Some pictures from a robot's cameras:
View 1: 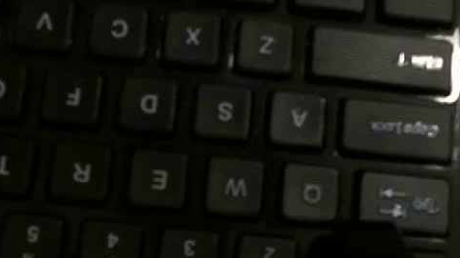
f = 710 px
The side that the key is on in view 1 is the right.
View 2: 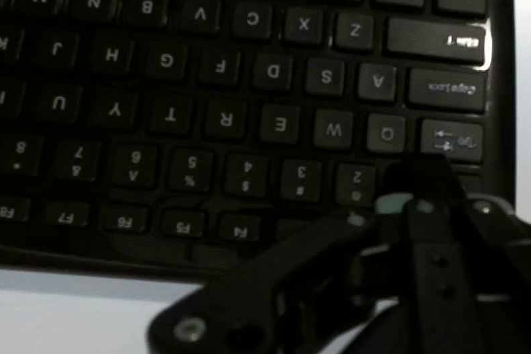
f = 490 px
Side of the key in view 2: right.
